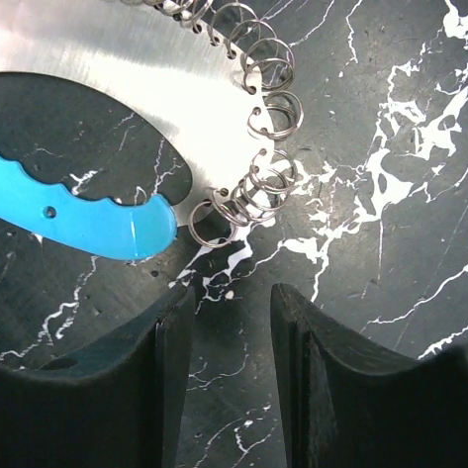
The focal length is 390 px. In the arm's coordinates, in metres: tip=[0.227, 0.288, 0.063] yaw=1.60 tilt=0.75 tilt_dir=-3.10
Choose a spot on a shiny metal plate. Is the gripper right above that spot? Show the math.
Shiny metal plate: at (127, 51)
Spot straight below the gripper: (223, 262)
Error right in the picture ≈ -0.044 m
Error up in the picture ≈ 0.098 m
Picture right, in the arm's axes = (cos(yaw), sin(yaw)) = (cos(1.60), sin(1.60)) = (-0.029, 1.000)
Picture up, in the arm's axes = (-sin(yaw), cos(yaw)) = (-1.000, -0.029)
Move = error right × picture right + error up × picture up = -0.044 × (-0.029, 1.000) + 0.098 × (-1.000, -0.029) = (-0.097, -0.047) m
New position = tip + move = (0.227, 0.288) + (-0.097, -0.047) = (0.130, 0.241) m
Length of the move = √((-0.097)² + (-0.047)²) = 0.108 m
Lined up (within 0.02 m)? 0.108 ≥ 0.02, so no
